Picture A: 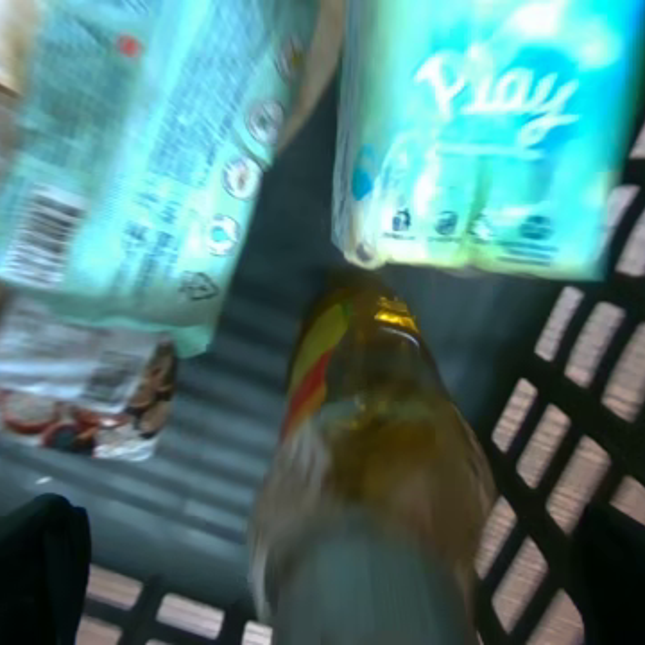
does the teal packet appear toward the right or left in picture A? Left
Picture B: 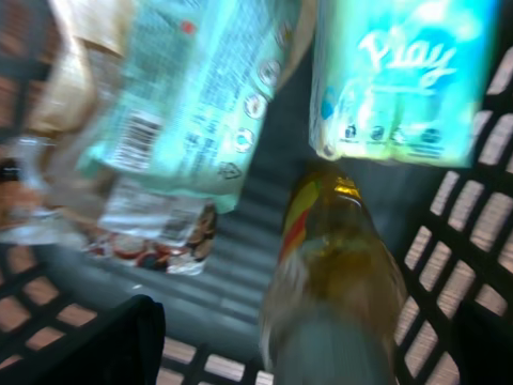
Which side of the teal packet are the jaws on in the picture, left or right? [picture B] Right
